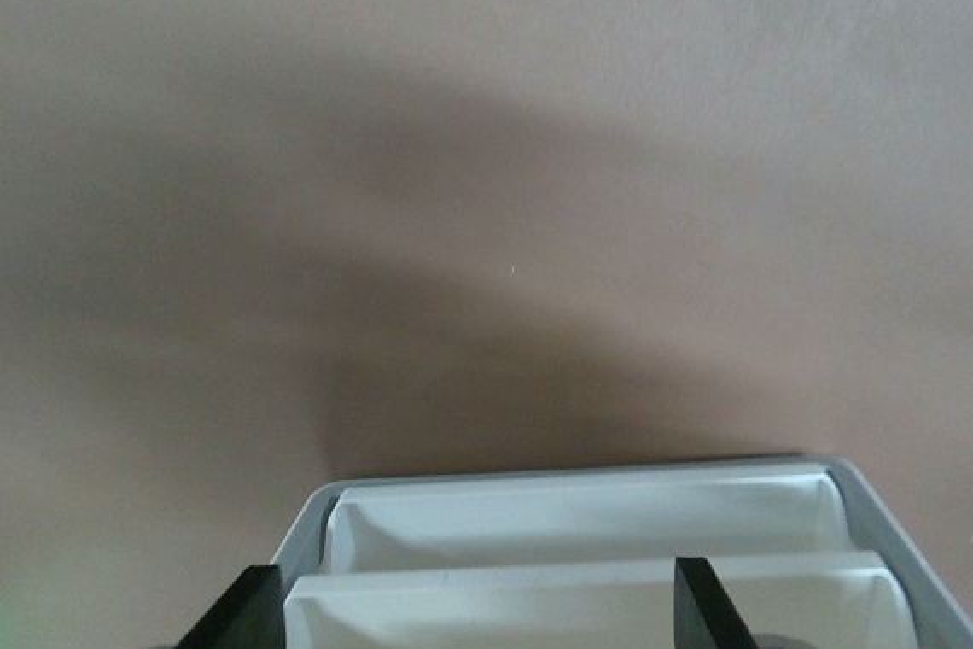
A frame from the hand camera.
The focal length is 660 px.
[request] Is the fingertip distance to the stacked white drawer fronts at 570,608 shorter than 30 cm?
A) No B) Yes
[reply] B
